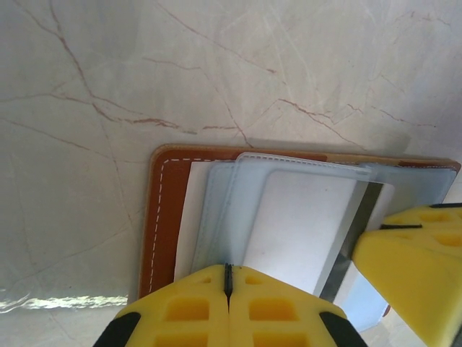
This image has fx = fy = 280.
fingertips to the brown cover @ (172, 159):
1.8 inches.
